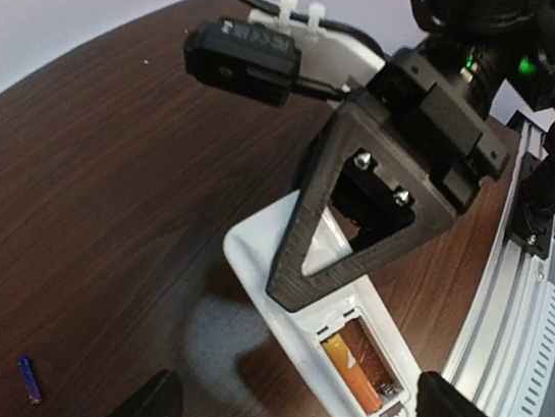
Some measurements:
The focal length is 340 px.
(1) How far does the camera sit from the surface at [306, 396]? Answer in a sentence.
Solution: It's 0.242 meters away.
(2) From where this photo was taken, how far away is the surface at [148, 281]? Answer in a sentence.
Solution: I'd estimate 0.284 meters.
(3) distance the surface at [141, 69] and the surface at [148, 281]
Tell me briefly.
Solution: ~0.336 meters
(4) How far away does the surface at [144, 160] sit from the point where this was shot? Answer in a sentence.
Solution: I'd estimate 0.360 meters.
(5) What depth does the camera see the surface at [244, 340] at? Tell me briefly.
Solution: Approximately 0.265 meters.
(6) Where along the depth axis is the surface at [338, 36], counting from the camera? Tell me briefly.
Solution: About 0.139 meters from the camera.
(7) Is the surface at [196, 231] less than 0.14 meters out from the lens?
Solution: no
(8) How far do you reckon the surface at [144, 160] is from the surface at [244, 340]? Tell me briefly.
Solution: Somewhere around 0.222 meters.
